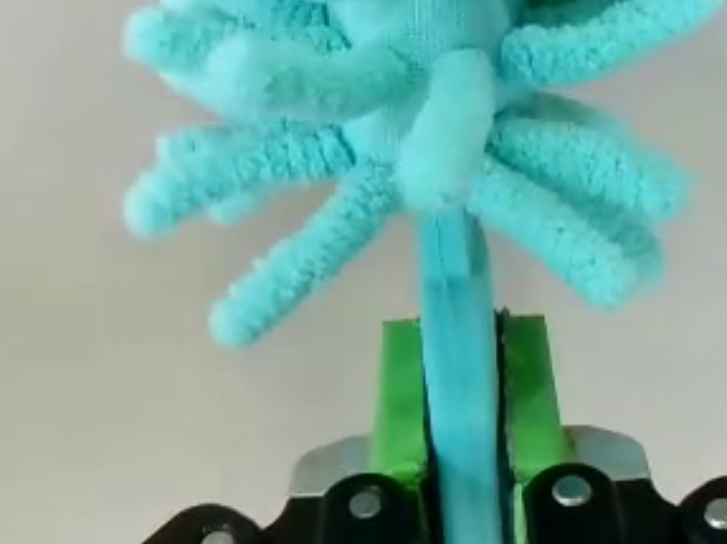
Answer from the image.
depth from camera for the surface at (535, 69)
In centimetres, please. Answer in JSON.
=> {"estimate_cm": 11.6}
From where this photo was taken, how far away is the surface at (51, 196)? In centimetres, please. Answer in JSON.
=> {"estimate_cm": 21.5}
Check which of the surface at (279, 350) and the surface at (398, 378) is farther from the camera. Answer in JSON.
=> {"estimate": "surface at (279, 350)"}
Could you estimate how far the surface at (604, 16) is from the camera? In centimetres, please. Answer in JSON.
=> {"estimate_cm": 11.5}
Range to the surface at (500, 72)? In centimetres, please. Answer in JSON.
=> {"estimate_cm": 11.6}
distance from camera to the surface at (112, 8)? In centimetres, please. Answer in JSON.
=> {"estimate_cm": 19.4}
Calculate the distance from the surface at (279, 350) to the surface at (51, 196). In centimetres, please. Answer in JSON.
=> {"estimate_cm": 6.8}
